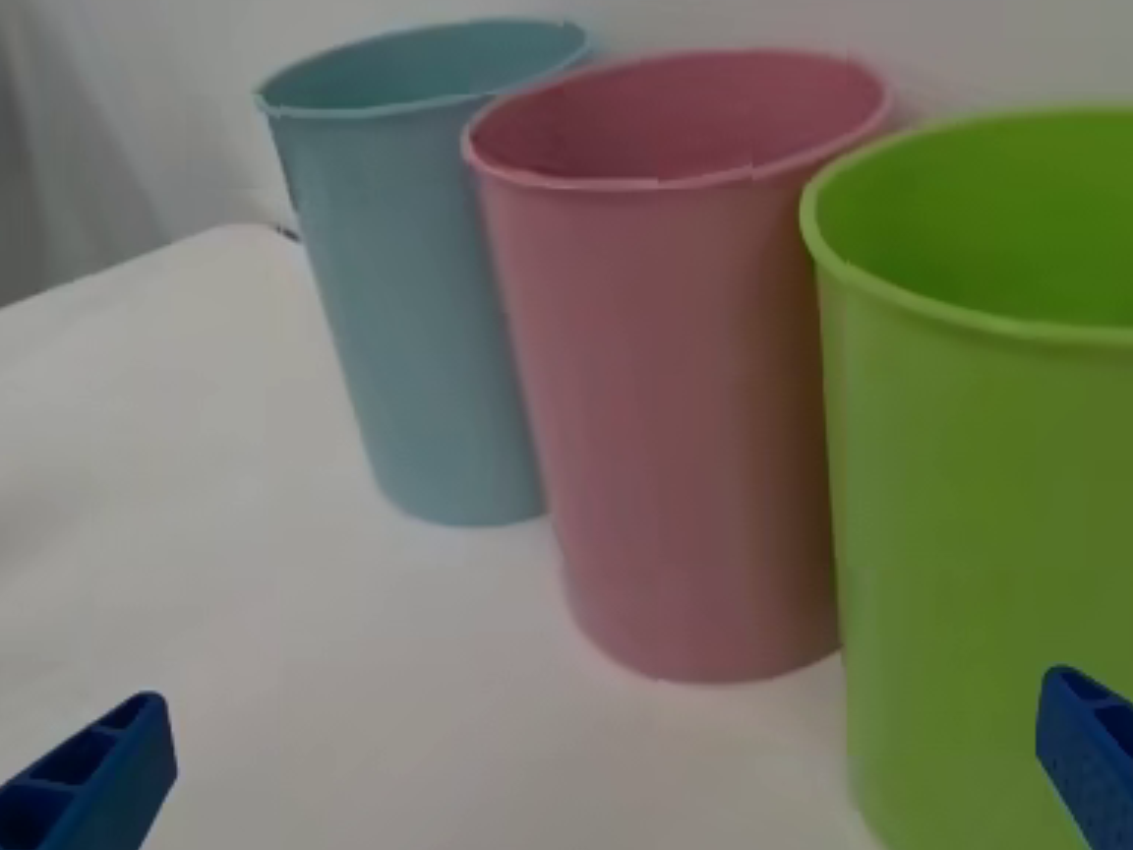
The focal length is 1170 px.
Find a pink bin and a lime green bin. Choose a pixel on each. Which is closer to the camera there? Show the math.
Pink bin: at (656, 281), depth ≈ 38.1 cm
Lime green bin: at (1104, 394), depth ≈ 25.8 cm
Compare the depths: 25.8 < 38.1
Closer to the camera: lime green bin
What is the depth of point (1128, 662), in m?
0.30
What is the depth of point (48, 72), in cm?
131.7
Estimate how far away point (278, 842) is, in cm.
43.4
